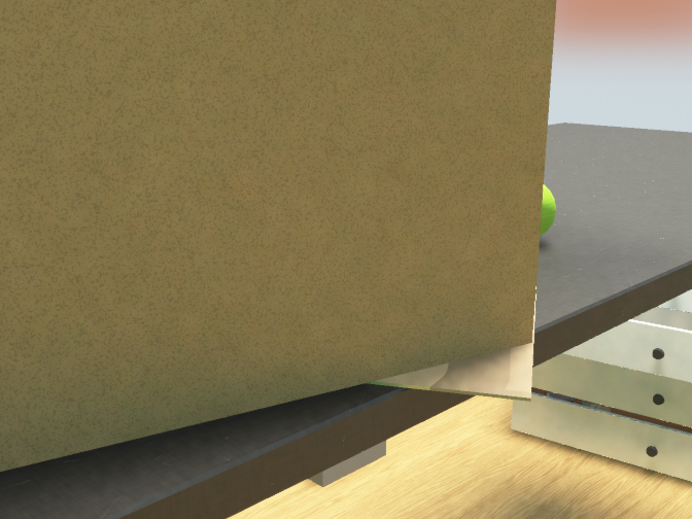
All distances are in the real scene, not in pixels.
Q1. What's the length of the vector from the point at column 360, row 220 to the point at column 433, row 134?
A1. 62 millimetres.

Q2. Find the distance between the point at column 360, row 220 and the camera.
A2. 424 millimetres.

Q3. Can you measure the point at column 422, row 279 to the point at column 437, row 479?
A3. 1745 millimetres.

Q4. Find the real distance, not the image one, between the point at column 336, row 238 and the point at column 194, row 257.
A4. 78 millimetres.

